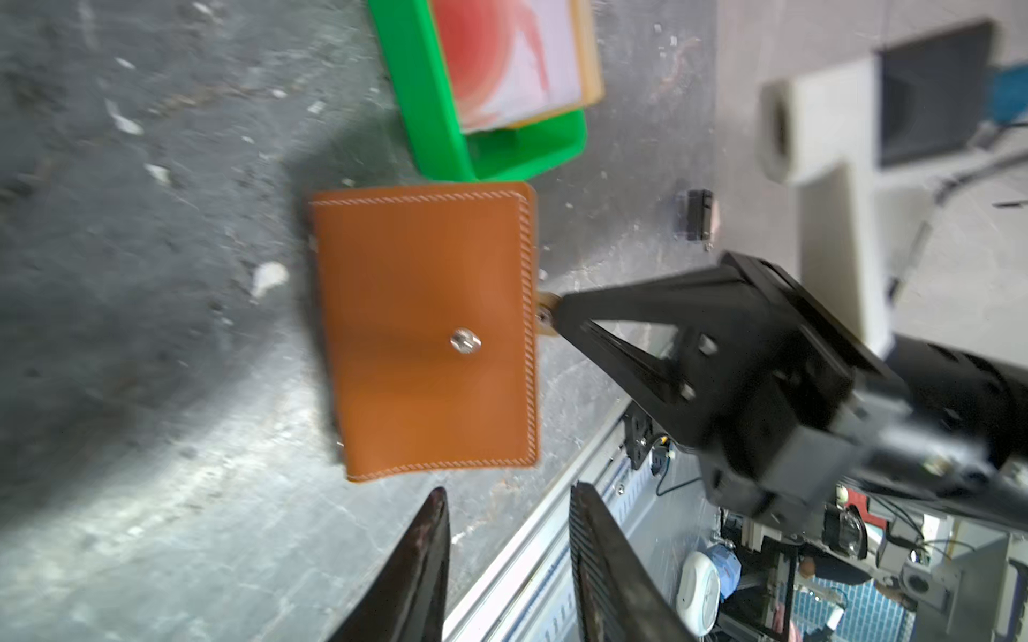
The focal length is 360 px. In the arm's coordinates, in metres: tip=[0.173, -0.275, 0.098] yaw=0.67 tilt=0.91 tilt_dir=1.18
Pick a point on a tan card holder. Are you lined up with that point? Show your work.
Tan card holder: at (426, 255)
Spot straight below the gripper: (382, 439)
Gap right in the image: about 0.007 m
Gap up in the image: about 0.065 m
Image right, in the arm's axes = (cos(yaw), sin(yaw)) = (cos(0.67), sin(0.67)) = (0.784, 0.621)
Image up, in the arm's axes = (-sin(yaw), cos(yaw)) = (-0.621, 0.784)
Move = gap right * image right + gap up * image up = 0.007 * (0.784, 0.621) + 0.065 * (-0.621, 0.784) = (-0.035, 0.055) m
New position = tip + move = (0.173, -0.275) + (-0.035, 0.055) = (0.138, -0.220) m
Length of the move = sqrt((-0.035)^2 + 0.055^2) = 0.065 m
Lined up (within 0.02 m)? 0.065 >= 0.02, so no
